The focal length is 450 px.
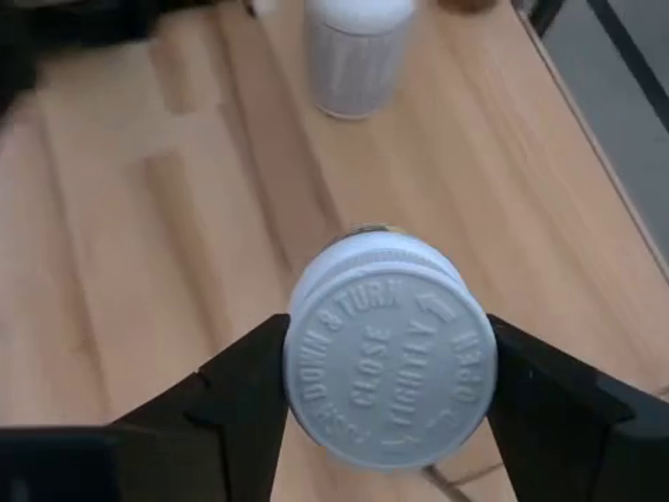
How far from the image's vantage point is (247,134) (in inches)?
14.37

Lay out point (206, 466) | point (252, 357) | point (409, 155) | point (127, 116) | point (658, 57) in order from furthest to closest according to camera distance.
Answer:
1. point (658, 57)
2. point (127, 116)
3. point (409, 155)
4. point (252, 357)
5. point (206, 466)

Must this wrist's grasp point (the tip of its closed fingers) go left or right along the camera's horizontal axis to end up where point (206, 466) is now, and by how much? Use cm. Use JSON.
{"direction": "left", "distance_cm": 2.9}

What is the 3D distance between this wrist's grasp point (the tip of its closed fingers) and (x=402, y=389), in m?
0.022

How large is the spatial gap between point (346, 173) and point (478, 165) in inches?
3.68

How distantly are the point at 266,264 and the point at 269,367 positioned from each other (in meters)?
0.258

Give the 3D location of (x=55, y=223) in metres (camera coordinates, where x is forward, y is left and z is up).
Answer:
(0.338, 0.207, 0.020)

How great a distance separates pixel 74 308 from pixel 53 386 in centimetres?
5.3

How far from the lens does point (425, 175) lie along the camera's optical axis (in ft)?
1.023

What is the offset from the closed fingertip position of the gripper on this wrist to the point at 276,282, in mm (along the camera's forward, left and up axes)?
(224, 55, -4)

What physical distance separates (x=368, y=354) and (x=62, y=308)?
30.7 cm

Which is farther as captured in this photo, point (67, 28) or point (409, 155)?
point (67, 28)

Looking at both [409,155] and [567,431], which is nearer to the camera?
[567,431]

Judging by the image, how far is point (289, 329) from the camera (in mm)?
90

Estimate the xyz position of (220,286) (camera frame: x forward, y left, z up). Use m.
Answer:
(0.330, 0.082, -0.026)

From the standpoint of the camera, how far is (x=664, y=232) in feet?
4.099

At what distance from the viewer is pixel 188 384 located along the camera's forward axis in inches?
2.77

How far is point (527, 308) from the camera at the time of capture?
287 millimetres

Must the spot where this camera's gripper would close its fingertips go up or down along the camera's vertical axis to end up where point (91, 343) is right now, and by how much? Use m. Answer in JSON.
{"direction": "down", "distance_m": 0.045}

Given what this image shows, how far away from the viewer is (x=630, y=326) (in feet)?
0.939

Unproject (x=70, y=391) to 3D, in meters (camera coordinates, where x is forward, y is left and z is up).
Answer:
(0.307, 0.178, -0.095)

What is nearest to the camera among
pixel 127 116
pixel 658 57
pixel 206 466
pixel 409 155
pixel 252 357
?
pixel 206 466

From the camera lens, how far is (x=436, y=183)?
31.0cm

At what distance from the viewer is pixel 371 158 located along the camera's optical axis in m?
0.314

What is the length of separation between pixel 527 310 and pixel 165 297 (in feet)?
0.816

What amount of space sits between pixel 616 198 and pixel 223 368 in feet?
1.061

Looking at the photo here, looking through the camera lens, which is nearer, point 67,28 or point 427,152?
point 427,152
